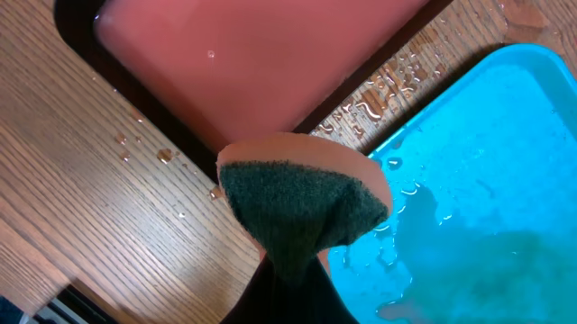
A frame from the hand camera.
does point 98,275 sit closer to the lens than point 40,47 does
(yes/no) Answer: No.
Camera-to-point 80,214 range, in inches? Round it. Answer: 11 inches.
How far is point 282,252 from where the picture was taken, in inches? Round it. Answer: 3 inches.
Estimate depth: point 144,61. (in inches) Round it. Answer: 9 inches.
